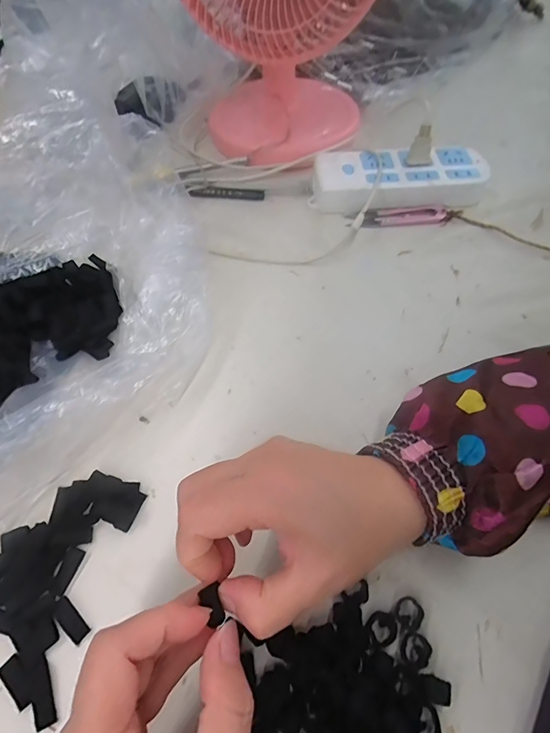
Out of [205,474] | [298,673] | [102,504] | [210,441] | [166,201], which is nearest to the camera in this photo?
[205,474]

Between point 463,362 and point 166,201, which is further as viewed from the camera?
point 166,201

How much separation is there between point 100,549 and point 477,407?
24.1 cm

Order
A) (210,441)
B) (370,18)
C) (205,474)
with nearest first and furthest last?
(205,474) → (210,441) → (370,18)

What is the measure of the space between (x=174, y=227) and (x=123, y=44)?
23.5cm

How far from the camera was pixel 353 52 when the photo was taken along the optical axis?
58.4 centimetres

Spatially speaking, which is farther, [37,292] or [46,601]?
[37,292]

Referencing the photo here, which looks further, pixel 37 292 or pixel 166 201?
pixel 166 201

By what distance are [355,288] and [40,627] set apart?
335 millimetres

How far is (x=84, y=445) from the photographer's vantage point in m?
0.286

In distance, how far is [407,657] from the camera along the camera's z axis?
0.217 m

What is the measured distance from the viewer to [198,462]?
287mm

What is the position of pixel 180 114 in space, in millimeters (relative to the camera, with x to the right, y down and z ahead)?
(-119, -316, 499)

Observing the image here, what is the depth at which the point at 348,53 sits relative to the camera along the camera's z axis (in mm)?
582

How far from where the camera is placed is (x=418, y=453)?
0.674 feet

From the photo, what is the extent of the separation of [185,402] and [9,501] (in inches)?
5.14

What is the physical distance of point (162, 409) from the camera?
0.307 m

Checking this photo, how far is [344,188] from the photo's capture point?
1.349 feet

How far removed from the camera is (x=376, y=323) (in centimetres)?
34.4

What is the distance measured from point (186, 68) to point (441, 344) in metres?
0.407

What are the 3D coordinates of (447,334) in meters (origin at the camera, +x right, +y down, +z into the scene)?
(0.146, -0.027, 0.337)

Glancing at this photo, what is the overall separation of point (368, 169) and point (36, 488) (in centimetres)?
42.5

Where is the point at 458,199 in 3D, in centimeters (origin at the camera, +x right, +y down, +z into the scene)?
(19.2, -17.5, 41.6)
